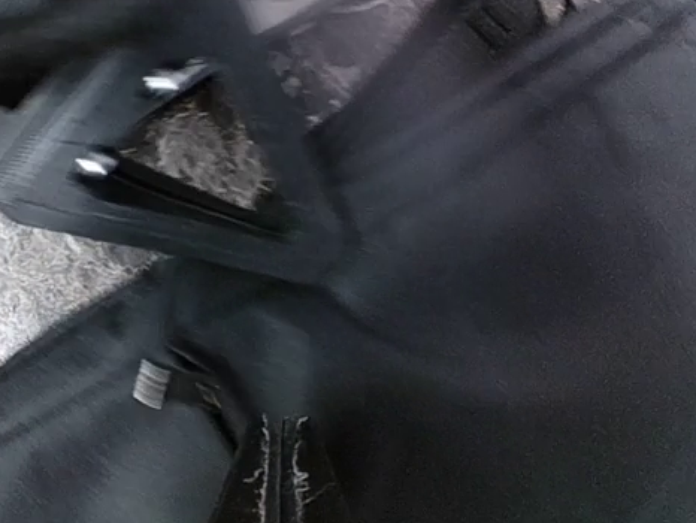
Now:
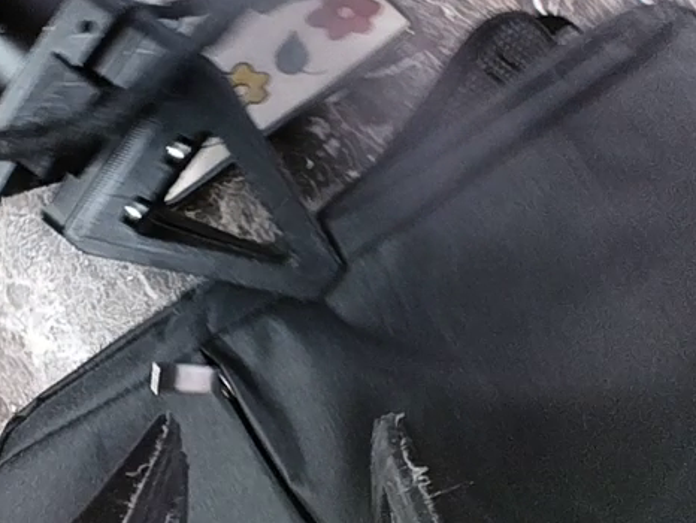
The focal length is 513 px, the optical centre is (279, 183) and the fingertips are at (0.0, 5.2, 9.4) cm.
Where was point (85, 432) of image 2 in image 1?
[18, 452]
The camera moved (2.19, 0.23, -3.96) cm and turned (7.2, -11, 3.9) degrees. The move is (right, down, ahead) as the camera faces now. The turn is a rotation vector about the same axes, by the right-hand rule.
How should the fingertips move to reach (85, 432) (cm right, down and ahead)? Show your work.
In image 1: (18, 452)
Lens distortion: too large to triangulate
Depth ≈ 14.6 cm
Right of the camera ≈ -6.3 cm
Down from the camera ≈ 8.2 cm
Offset = (right, down, depth) - fingertips = (-6.3, 8.2, 14.6) - (0.0, 5.2, 9.4) = (-6.3, 3.0, 5.2) cm
Between the fingers? no
